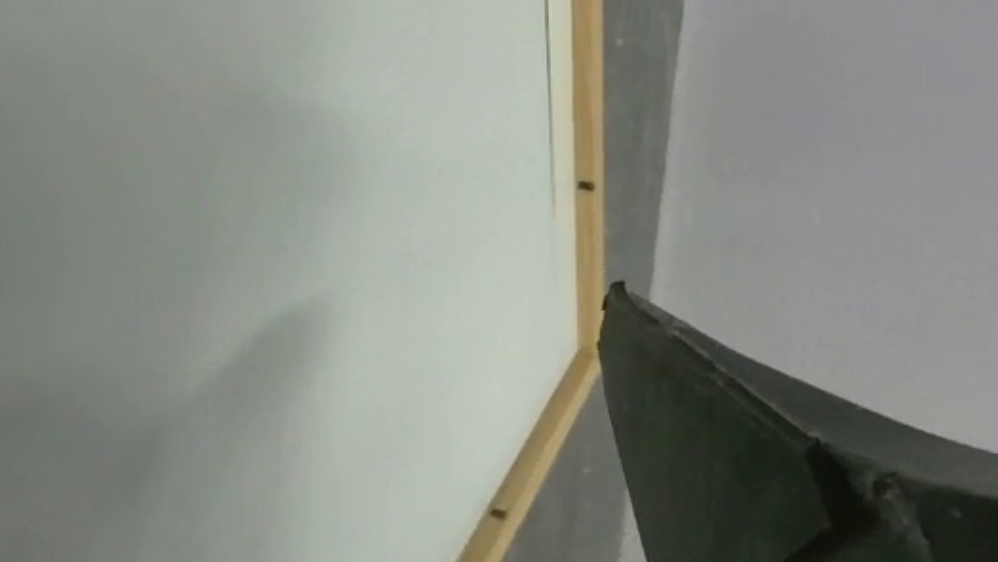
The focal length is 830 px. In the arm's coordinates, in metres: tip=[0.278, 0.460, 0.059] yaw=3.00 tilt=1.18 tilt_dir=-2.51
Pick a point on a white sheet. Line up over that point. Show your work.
White sheet: at (149, 138)
Going straight down, the gripper lands at: (183, 276)
Offset right in the picture ≈ -0.008 m
Offset up in the picture ≈ 0.030 m
Picture right, in the arm's axes = (cos(yaw), sin(yaw)) = (cos(3.00), sin(3.00)) = (-0.990, 0.141)
Picture up, in the arm's axes = (-sin(yaw), cos(yaw)) = (-0.141, -0.990)
Move = offset right × picture right + offset up × picture up = -0.008 × (-0.990, 0.141) + 0.030 × (-0.141, -0.990) = (0.004, -0.031) m
Goal = tip + move = (0.278, 0.460) + (0.004, -0.031) = (0.282, 0.429) m
Distance to move = √(0.004² + (-0.031)²) = 0.031 m
Lined up already (within 0.02 m)? 0.031 ≥ 0.02, so no
